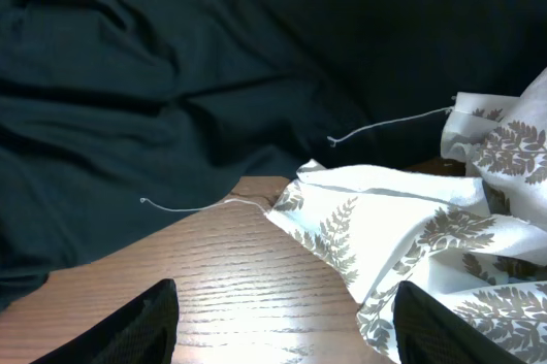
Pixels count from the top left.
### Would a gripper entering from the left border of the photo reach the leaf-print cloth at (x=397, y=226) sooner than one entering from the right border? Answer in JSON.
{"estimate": "no"}

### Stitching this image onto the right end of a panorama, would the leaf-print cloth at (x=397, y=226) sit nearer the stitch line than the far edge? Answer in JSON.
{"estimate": "no"}

